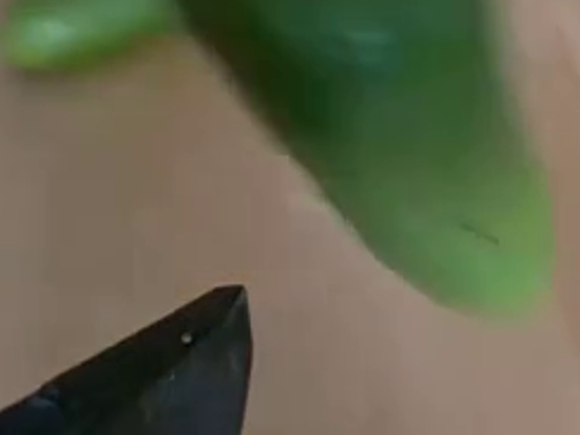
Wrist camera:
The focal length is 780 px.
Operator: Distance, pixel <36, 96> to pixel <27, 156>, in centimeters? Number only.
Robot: 3.6
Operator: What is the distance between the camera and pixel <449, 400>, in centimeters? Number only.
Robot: 26.1
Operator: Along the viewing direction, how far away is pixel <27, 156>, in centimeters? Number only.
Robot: 34.2
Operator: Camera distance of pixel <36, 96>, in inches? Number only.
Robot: 14.3
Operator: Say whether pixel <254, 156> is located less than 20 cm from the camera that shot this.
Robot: No.
